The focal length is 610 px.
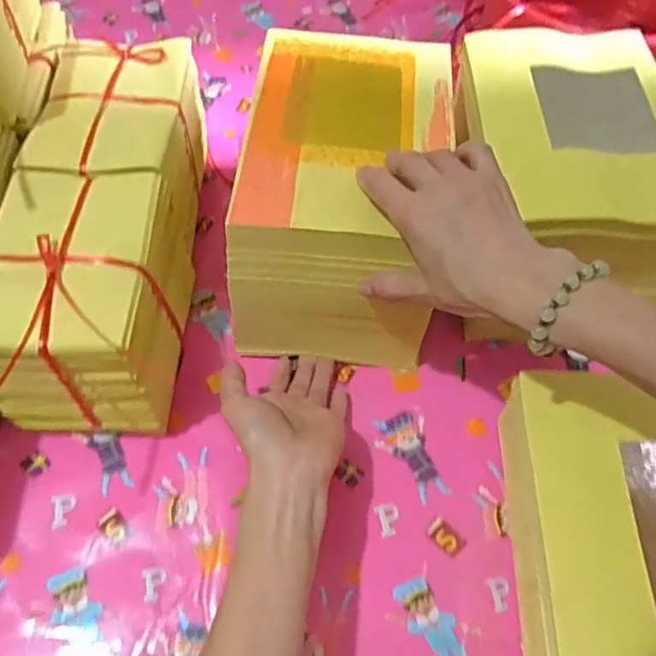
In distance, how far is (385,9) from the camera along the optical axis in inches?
31.62

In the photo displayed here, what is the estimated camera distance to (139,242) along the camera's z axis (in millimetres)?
449

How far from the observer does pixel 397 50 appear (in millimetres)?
518

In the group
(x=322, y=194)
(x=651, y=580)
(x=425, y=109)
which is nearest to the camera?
(x=651, y=580)

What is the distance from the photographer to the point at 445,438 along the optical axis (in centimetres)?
49.7

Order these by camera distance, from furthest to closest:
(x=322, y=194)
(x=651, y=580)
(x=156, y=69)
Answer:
(x=156, y=69), (x=322, y=194), (x=651, y=580)

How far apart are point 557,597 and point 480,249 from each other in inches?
7.87

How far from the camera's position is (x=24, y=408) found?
18.03 inches

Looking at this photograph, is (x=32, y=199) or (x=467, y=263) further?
(x=32, y=199)

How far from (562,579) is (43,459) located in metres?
0.388

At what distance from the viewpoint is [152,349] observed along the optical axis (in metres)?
0.455

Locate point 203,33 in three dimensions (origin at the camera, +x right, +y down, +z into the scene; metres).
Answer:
(-0.157, -0.371, 0.763)

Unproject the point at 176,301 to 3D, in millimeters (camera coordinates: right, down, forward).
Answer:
(-128, -22, 515)

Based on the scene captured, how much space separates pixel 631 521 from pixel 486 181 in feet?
0.722

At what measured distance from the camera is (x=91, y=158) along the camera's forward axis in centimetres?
48.8

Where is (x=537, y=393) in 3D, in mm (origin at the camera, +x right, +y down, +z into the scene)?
(140, 44, 403)

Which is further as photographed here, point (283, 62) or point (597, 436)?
point (283, 62)

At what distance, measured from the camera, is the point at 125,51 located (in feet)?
1.822

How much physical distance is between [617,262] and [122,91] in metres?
0.434

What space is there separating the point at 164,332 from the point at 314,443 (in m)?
0.159

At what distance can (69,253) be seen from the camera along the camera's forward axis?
1.437ft

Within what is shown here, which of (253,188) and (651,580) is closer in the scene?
(651,580)

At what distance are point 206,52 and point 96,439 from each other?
508 mm
